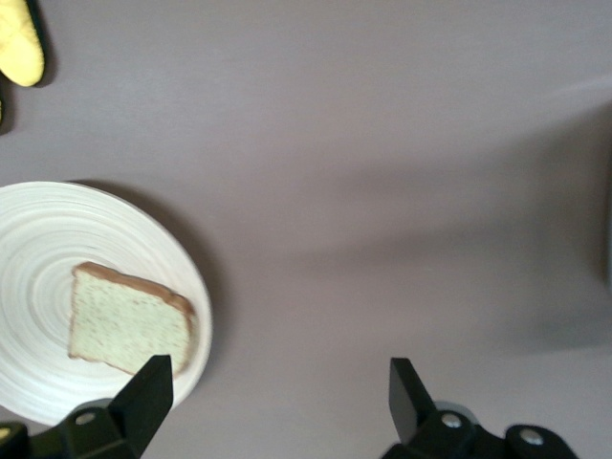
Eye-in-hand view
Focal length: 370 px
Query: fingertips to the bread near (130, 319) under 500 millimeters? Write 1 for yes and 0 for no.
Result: 1
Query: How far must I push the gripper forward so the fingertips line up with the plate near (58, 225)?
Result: 234 millimeters
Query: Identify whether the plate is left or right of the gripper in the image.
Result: left
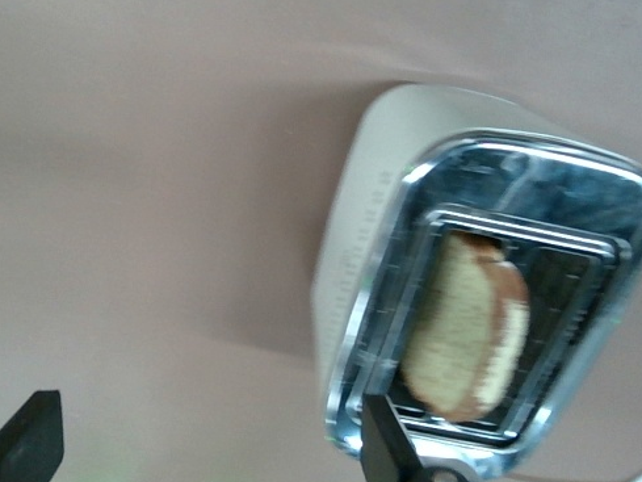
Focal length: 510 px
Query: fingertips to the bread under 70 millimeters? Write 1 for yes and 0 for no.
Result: 0
